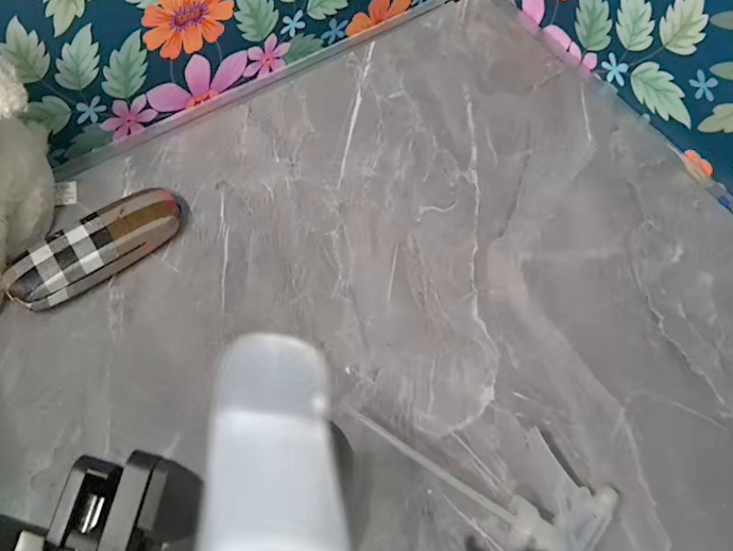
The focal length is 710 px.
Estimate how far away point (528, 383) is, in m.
0.589
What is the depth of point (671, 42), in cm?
69.2
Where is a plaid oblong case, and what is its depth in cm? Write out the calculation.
Position in the image: (129, 229)
Endpoints: (7, 293), (182, 205)
Size in pixels = sqrt((182 - 7)^2 + (293 - 205)^2) = 196 px
True size ≈ 16.7 cm
Distance = focal length * true size / size in pixels = 710 * 16.7 / 196 = 60.5 cm
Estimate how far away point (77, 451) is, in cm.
56.2
